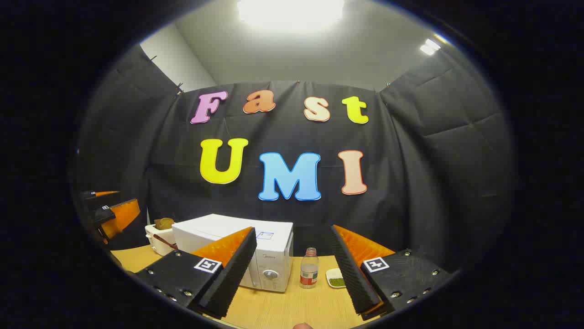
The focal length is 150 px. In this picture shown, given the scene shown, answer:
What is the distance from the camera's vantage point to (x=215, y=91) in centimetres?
100.6

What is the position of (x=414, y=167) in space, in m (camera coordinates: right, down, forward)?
(0.673, -0.006, 0.601)

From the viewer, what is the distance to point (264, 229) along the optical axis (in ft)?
1.585

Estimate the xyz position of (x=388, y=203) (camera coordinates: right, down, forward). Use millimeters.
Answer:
(589, 245, 744)

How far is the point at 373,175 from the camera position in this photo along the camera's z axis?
0.817m

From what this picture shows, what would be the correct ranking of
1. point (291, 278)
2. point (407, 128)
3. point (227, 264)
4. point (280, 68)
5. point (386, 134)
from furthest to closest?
point (280, 68) → point (386, 134) → point (407, 128) → point (291, 278) → point (227, 264)

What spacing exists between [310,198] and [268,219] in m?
0.275

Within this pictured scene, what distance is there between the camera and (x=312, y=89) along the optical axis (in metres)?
1.010

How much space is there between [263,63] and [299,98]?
1.757 metres

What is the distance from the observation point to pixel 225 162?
2.834 ft

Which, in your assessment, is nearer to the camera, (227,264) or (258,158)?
(227,264)

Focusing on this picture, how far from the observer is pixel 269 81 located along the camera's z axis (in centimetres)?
105.2

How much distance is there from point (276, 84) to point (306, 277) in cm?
139.7

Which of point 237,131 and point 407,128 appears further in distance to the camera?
point 237,131

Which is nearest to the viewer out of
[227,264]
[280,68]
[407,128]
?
[227,264]

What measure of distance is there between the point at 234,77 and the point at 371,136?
2699mm

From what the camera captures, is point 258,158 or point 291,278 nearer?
point 291,278

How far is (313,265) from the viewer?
14.31 inches

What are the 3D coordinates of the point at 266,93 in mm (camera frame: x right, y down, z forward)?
(-203, -658, 1002)

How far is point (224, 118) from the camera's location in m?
0.943

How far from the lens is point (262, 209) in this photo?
80.3 cm

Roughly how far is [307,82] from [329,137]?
63.0 cm

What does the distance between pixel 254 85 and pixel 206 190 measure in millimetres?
1010
